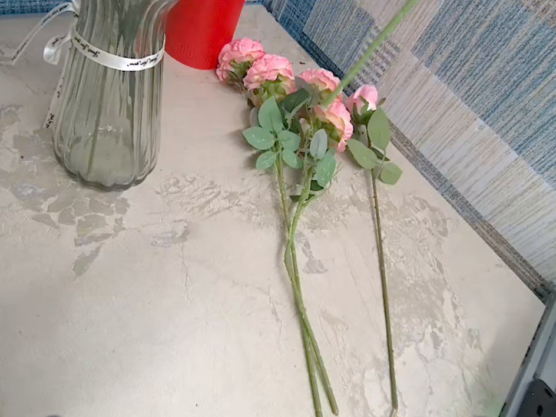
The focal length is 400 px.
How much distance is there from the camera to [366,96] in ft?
2.10

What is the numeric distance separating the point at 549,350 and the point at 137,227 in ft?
1.81

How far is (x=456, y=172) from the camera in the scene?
693 mm

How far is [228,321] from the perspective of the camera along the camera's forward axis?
0.38 meters

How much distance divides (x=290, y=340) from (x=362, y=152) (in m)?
0.29

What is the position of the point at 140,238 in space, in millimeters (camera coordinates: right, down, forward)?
(-137, 28, 387)

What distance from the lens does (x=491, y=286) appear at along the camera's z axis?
1.874 ft

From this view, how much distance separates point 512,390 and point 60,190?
1.790 ft

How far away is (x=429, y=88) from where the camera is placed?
0.68 meters

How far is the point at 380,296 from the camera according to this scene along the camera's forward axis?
47.2cm

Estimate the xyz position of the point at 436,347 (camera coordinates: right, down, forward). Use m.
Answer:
(0.185, 0.153, 0.463)

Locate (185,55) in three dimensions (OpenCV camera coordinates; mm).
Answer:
(-135, -207, 575)

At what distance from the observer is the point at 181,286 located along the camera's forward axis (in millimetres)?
376

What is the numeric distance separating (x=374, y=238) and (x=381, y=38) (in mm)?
348

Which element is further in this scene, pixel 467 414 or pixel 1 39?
pixel 1 39

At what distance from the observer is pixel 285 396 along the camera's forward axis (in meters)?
0.36

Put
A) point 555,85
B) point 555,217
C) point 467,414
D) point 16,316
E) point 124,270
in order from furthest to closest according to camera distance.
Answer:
point 555,217
point 555,85
point 467,414
point 124,270
point 16,316

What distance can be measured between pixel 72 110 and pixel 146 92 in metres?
0.07

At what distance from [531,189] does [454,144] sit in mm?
133

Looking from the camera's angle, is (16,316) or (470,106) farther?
(470,106)

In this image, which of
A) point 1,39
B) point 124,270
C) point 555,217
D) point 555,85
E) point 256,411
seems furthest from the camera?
point 555,217

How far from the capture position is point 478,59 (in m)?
0.62

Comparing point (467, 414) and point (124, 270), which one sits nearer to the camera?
point (124, 270)
